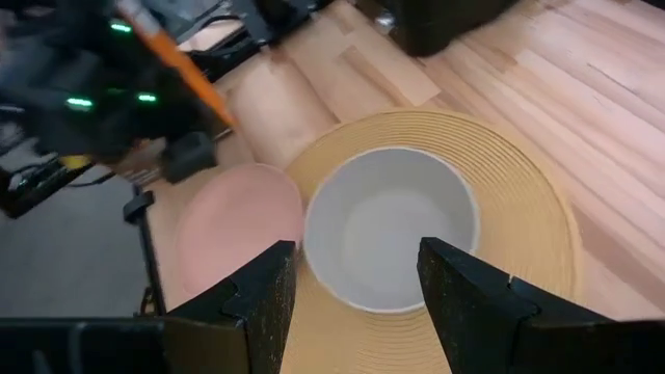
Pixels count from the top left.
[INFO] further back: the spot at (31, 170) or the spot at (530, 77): The spot at (31, 170).
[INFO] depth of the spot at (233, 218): 474 mm.
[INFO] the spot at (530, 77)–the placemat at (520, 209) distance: 182 mm.
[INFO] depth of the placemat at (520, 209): 353 mm.
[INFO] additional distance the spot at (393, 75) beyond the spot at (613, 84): 115 mm.
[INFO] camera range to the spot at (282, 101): 550 mm.
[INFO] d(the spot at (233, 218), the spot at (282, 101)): 208 mm.
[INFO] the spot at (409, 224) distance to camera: 377 mm.
